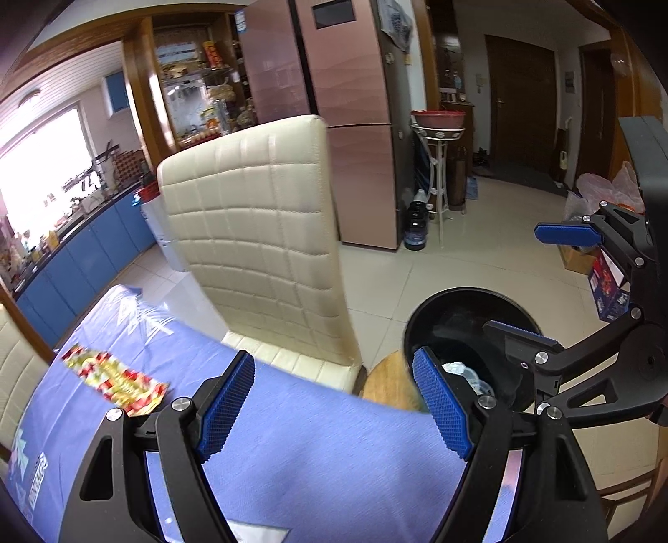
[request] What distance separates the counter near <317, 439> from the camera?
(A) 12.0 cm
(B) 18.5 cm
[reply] (B) 18.5 cm
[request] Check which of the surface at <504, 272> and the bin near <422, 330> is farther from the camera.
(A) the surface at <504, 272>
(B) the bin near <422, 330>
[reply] (A) the surface at <504, 272>
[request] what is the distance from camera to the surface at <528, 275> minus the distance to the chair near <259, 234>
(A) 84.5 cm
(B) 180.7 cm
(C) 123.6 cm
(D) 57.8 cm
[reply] (A) 84.5 cm
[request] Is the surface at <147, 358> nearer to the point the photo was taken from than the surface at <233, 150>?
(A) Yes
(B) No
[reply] (A) Yes
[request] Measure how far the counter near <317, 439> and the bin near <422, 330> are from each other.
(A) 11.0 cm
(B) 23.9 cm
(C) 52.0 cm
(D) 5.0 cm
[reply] (B) 23.9 cm
